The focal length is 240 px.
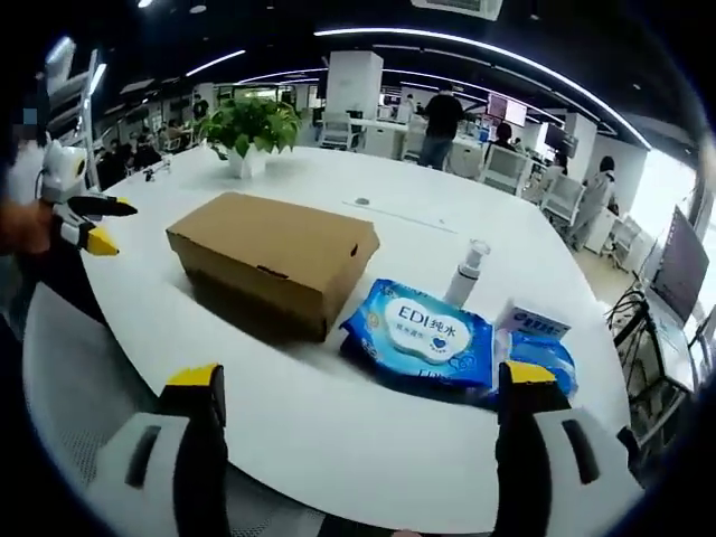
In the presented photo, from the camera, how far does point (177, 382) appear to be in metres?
0.07

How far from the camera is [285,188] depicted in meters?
0.66

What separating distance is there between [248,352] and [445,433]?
0.802 ft

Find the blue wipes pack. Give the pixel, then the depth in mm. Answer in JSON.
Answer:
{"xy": [423, 333], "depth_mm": 255}

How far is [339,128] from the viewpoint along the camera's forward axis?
303.6 cm

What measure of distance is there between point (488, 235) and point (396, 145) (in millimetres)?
2945

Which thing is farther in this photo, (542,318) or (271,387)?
(542,318)

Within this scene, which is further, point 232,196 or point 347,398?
point 232,196

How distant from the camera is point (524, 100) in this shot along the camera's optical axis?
3.88 m

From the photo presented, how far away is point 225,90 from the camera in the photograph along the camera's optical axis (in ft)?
15.44

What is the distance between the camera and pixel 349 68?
408.7cm

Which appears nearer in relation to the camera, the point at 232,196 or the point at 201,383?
the point at 201,383

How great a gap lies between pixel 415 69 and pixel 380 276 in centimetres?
679.6

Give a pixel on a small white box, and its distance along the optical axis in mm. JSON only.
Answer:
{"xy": [535, 322], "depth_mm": 252}

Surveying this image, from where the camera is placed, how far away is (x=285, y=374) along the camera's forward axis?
0.24m

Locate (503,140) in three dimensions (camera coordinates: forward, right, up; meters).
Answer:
(1.946, 1.578, 1.354)

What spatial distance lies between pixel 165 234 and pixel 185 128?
20.510 ft

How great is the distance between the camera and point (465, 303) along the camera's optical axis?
348 millimetres

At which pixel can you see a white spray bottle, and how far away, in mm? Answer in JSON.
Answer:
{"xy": [463, 272], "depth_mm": 273}

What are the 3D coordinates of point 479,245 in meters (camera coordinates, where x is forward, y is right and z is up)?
(0.260, 0.146, 0.023)
